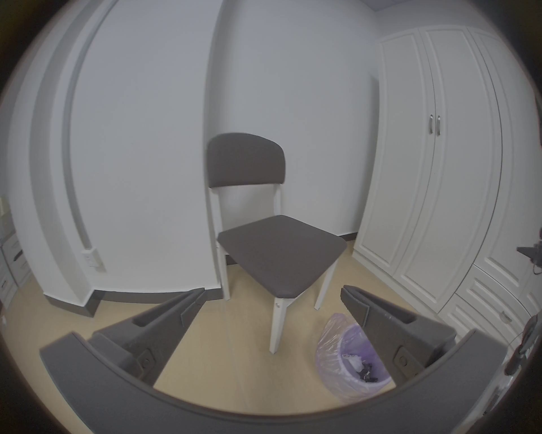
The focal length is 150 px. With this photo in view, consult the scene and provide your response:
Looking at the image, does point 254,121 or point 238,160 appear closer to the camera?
point 238,160

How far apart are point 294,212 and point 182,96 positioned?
0.89 metres

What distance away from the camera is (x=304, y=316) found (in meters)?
0.65

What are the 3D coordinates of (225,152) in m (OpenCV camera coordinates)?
(-0.159, -0.229, 0.478)

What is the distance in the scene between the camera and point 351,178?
107.7cm

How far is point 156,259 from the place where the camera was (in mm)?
533

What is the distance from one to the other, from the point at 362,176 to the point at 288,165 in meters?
0.72

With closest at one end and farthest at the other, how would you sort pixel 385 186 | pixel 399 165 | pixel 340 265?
pixel 399 165, pixel 385 186, pixel 340 265

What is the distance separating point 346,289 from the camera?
8.2 cm

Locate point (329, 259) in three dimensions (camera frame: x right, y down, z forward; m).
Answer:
(0.181, 0.128, 0.419)

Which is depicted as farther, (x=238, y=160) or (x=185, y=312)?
(x=238, y=160)

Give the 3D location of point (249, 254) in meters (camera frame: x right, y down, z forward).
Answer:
(-0.061, 0.108, 0.425)

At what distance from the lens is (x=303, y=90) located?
71.3 centimetres

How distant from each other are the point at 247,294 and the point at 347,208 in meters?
1.03

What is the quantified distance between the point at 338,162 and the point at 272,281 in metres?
0.99

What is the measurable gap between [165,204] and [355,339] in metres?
0.84

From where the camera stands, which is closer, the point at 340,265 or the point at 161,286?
the point at 161,286

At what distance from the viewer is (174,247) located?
0.55m

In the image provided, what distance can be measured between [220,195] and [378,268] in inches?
46.94

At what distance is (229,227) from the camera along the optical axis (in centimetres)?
89.4

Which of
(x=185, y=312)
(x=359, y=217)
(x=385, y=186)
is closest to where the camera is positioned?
(x=185, y=312)

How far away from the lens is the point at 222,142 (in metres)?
0.46

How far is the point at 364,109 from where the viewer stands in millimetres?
878
